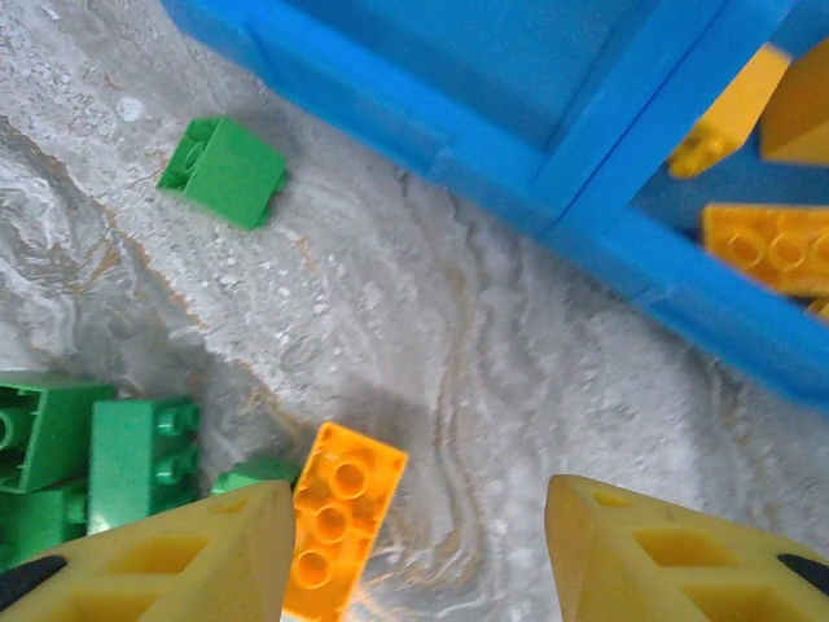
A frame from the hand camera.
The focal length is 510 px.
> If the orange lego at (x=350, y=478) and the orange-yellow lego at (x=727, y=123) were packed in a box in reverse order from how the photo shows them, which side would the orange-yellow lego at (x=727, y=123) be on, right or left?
Left
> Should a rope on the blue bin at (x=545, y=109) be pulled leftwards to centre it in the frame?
Yes
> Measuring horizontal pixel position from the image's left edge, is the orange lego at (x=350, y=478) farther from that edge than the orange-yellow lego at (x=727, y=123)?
No
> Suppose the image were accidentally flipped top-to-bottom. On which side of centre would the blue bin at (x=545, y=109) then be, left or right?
Right
